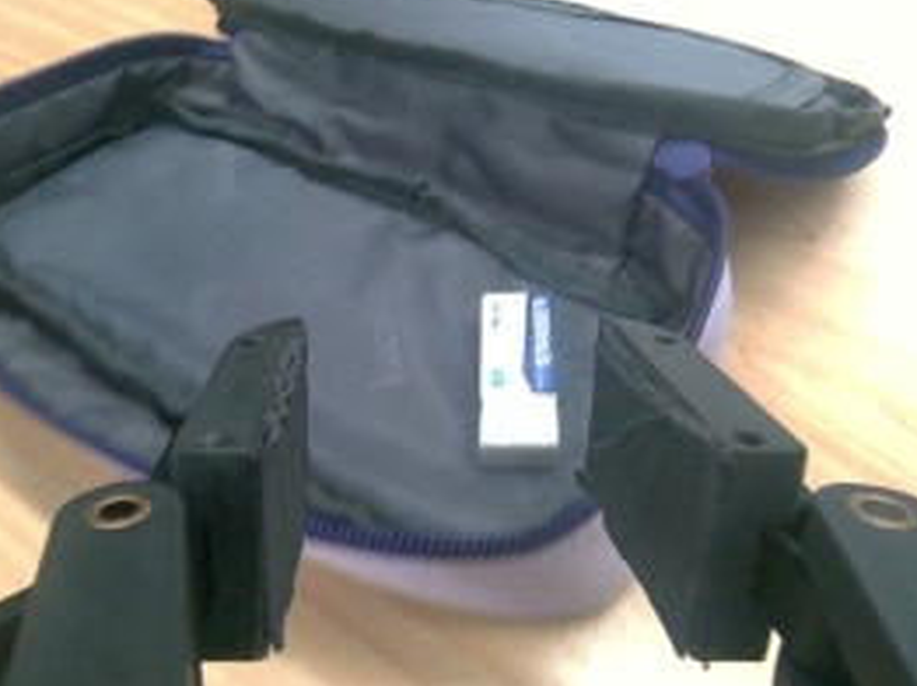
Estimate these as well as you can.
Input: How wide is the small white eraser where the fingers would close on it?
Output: About 0.016 metres.
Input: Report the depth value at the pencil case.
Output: About 0.229 metres.
